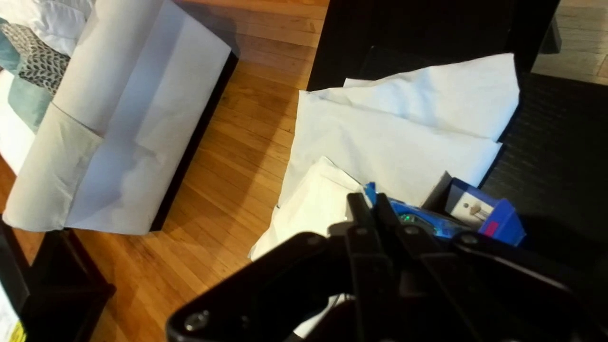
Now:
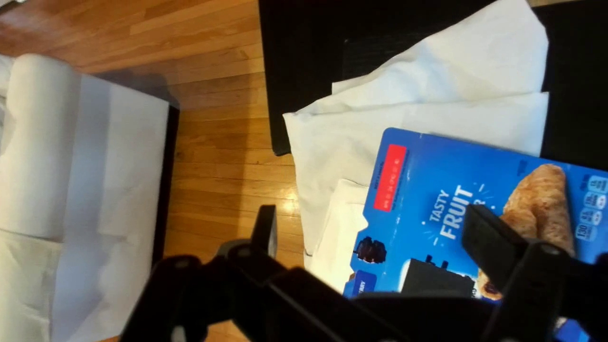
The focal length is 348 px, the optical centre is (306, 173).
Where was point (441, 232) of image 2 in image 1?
hidden
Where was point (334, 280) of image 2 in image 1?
[287, 231]
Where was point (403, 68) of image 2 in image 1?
[400, 85]
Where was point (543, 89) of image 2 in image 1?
[499, 140]
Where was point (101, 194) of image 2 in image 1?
[147, 109]
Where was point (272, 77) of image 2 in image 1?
[322, 56]
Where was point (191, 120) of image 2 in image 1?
[246, 71]
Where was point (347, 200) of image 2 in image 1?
[321, 173]
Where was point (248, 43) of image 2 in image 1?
[319, 18]
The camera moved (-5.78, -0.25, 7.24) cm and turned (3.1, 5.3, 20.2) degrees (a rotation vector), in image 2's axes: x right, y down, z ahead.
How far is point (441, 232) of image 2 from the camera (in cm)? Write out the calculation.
Same point in image 1: hidden, so can't triangulate
Depth ≈ 26.1 cm
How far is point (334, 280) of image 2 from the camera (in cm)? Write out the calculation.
Same point in image 1: (287, 231)
Lens distortion: small
Corrected for the turn = (287, 231) rotated by (-3.1, -5.3, -20.2) degrees = (280, 259)
Shift in x = 280 − 334 = -54 px
Pixels from centre = 280 − 306 = -26 px
Depth = (focal length × move right − pixels from centre × move ahead) ÷ shift = (348 × (-5.78) − (-26) × 7.24) ÷ (-54) = (-2011.44 − (-188.24)) ÷ (-54) = -1823.2 ÷ (-54) = 33.8 cm
